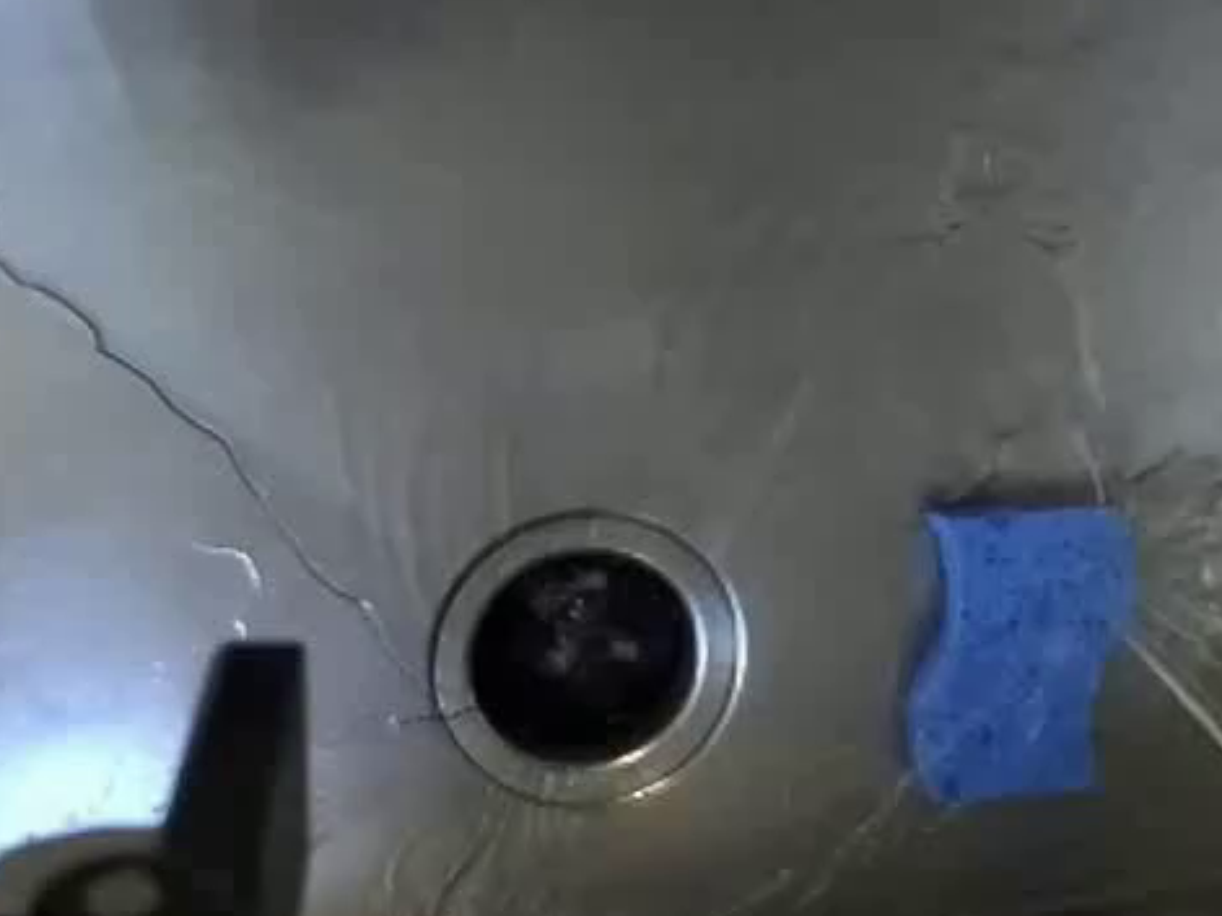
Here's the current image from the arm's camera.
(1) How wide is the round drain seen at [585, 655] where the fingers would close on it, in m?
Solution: 0.115 metres
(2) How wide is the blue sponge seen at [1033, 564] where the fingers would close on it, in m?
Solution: 0.065 metres
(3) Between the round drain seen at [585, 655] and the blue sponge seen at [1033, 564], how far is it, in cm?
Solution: 16.7 centimetres
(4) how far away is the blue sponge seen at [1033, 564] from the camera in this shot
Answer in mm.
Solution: 694 millimetres
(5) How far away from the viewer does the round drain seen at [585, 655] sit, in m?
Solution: 0.714 metres
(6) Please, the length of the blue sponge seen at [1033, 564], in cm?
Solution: 11.2 centimetres
